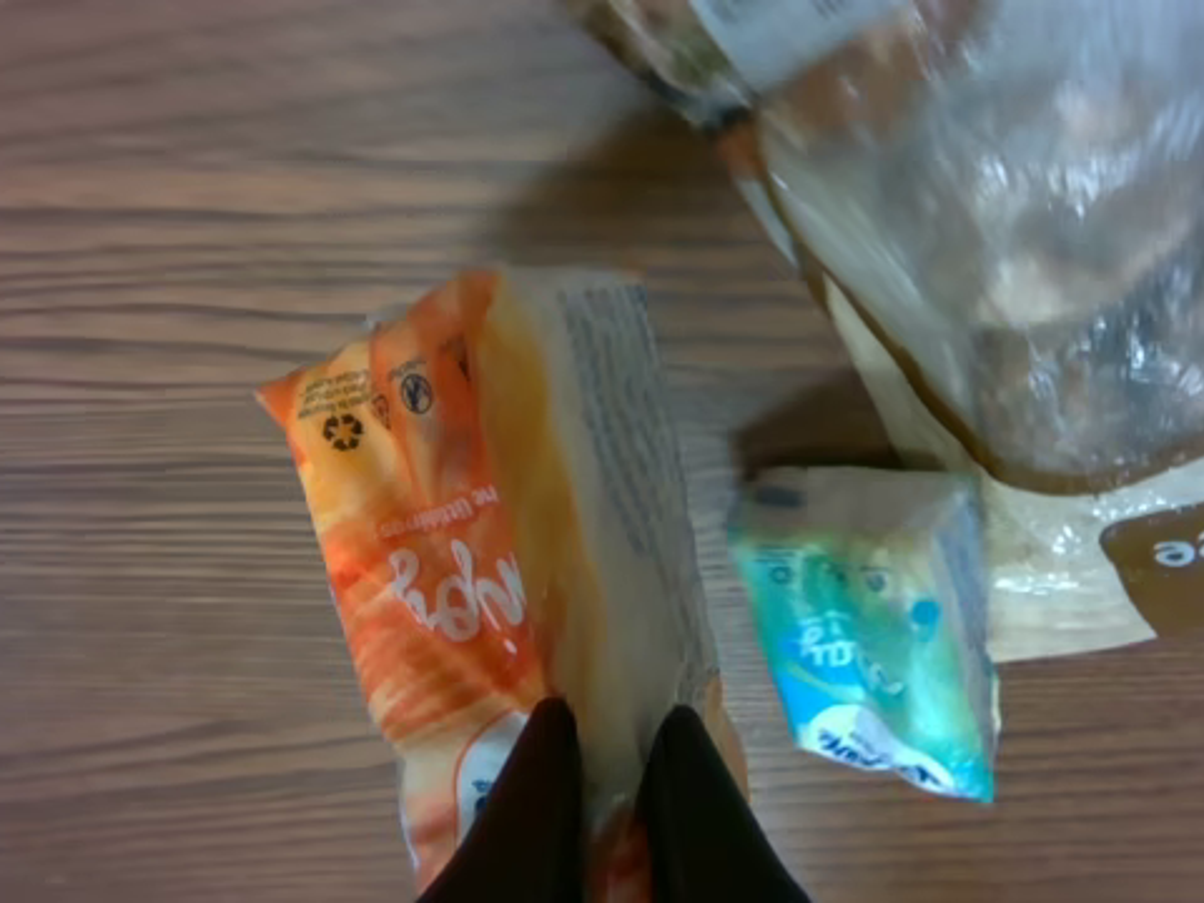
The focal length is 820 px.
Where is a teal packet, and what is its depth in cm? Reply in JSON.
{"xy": [856, 540], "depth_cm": 16.2}
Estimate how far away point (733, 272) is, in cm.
17.3
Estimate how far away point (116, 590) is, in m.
0.226
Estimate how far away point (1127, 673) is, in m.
0.218
